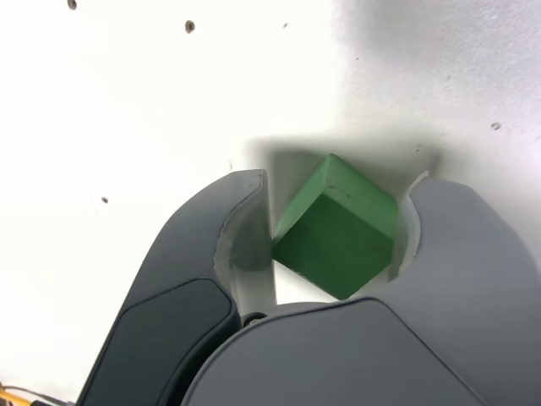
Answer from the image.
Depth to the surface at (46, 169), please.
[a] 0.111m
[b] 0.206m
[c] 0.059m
b
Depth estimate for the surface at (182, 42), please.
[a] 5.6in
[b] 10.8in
a
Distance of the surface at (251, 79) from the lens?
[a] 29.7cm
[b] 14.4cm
b
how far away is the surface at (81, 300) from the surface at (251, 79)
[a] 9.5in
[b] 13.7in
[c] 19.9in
a
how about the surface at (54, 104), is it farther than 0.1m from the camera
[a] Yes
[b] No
a
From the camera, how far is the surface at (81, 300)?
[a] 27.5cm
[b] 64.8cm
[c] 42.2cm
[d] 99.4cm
a
